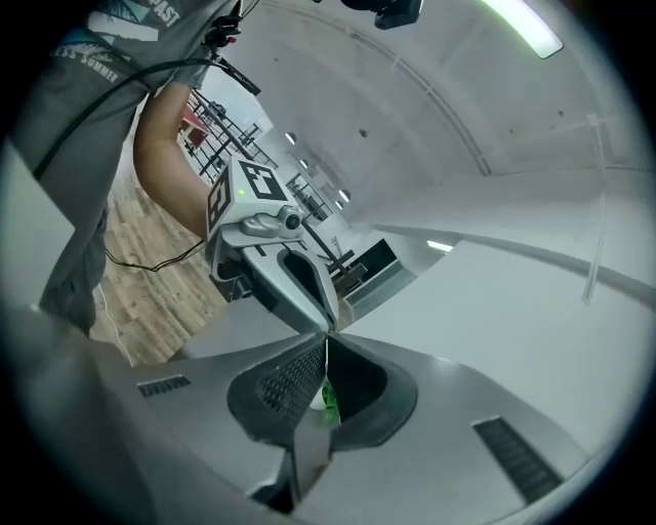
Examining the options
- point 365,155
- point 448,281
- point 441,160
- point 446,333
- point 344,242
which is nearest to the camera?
point 446,333

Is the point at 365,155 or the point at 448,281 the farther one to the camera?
the point at 365,155

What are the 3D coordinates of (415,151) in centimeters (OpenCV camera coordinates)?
(178.6, -215.9, 249.1)

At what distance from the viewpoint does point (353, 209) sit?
562.8 centimetres

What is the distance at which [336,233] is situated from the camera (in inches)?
214.20

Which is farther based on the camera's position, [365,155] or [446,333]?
[365,155]

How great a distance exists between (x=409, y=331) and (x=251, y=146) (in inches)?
349.15

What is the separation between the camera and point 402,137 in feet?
8.25

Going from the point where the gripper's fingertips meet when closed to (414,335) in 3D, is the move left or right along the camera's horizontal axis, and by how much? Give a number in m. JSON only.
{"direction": "right", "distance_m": 0.523}

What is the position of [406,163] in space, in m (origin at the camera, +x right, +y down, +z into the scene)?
(1.791, -2.140, 2.938)

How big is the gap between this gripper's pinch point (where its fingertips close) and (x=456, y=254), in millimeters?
1399

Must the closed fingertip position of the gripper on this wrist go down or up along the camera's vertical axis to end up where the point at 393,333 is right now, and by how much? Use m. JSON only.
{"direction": "down", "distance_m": 0.444}

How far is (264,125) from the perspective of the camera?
5346 millimetres

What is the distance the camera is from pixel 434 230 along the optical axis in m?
1.51

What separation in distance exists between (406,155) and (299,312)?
391.9 cm

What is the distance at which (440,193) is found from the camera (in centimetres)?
223.8

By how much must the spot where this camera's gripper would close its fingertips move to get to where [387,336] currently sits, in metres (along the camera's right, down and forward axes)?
(0.413, 0.466, 0.818)

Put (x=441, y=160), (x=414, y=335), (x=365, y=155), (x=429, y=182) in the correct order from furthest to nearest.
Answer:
1. (x=365, y=155)
2. (x=429, y=182)
3. (x=441, y=160)
4. (x=414, y=335)

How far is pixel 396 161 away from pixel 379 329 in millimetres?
3766

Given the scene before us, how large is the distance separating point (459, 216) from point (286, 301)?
75.21 inches

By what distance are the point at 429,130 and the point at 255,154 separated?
7591mm

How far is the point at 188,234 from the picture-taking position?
1.41 metres

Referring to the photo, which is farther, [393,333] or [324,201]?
[324,201]

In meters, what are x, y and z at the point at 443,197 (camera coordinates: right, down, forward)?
(1.833, -0.964, 2.005)

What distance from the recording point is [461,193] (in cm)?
164.8

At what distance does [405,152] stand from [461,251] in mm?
2902

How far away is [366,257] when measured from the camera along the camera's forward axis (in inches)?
197.23
